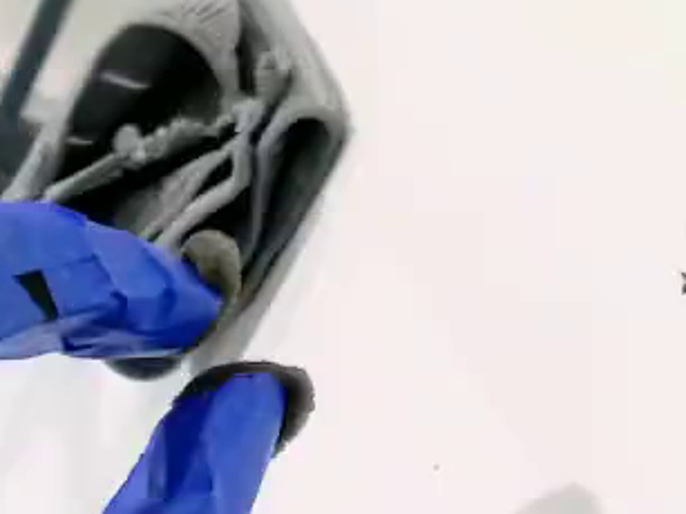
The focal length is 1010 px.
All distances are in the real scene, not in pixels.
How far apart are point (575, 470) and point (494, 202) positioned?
0.060 meters

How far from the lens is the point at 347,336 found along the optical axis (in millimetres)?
231

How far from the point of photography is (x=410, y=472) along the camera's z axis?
0.194 m

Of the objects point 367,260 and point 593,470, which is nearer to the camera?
point 593,470

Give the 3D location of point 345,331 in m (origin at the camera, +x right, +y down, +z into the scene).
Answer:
(0.001, 0.017, 0.232)

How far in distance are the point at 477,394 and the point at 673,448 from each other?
48 mm

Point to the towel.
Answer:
(197, 117)

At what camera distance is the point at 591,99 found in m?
0.180

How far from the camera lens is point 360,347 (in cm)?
22.4

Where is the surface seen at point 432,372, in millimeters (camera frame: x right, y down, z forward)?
(18, 23, 198)

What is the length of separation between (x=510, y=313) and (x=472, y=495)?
33 mm

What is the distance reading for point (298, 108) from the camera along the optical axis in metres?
0.261

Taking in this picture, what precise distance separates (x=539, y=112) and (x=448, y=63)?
4.3 cm

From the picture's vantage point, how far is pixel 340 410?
22.3cm

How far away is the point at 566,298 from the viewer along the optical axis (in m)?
0.171

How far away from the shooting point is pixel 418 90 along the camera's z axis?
238 mm

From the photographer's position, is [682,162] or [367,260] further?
[367,260]
